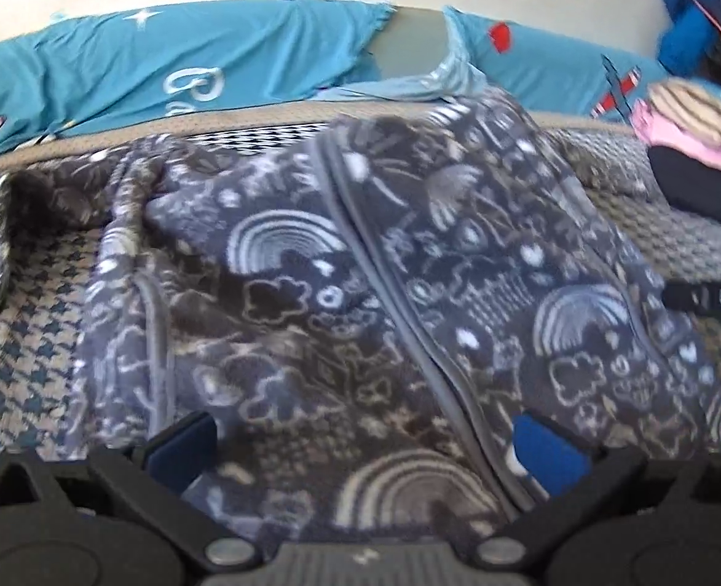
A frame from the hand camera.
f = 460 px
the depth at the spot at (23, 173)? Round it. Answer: 26 cm
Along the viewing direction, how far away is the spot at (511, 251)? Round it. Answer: 22 cm
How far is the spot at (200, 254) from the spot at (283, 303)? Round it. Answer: 5 cm
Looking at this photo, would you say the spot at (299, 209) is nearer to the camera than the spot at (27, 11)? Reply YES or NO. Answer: YES
